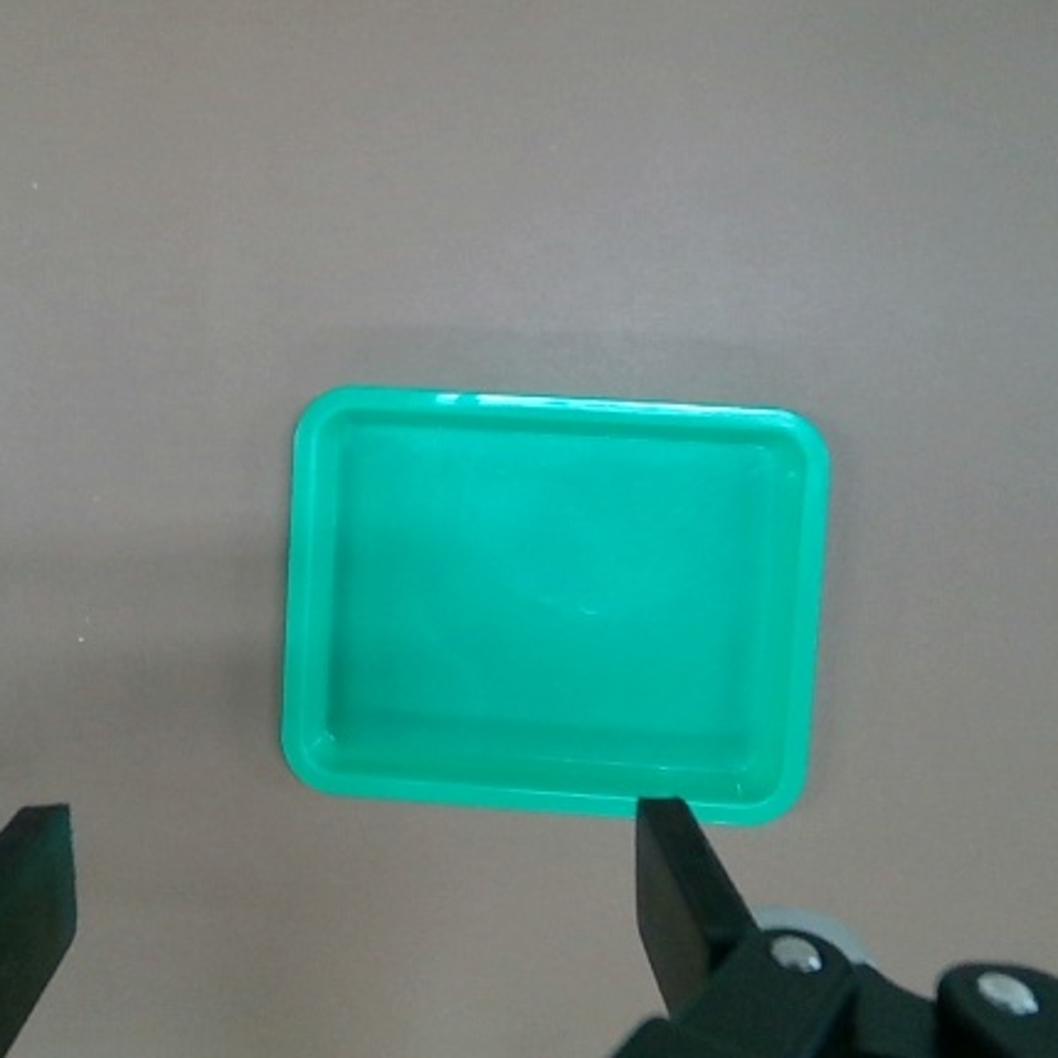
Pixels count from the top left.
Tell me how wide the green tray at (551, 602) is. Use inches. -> 13.1 inches
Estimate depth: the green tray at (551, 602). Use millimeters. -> 626 millimeters
